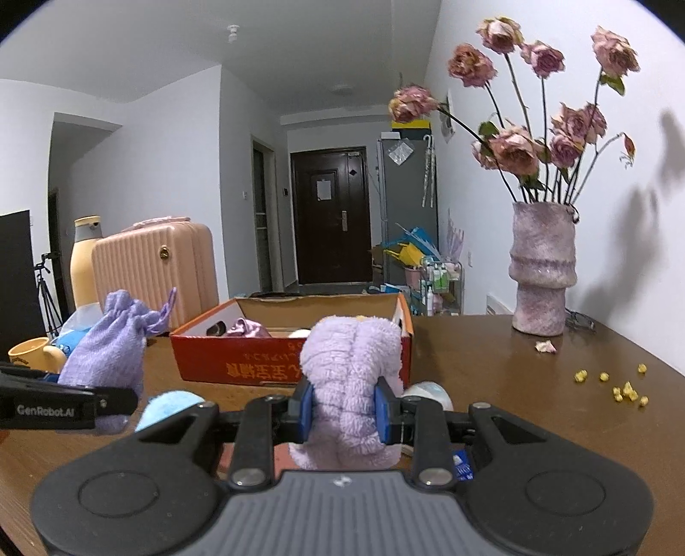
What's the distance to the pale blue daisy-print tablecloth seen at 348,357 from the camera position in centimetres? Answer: No pale blue daisy-print tablecloth in view, so I can't say.
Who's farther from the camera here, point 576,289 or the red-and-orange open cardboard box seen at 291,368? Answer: Point 576,289
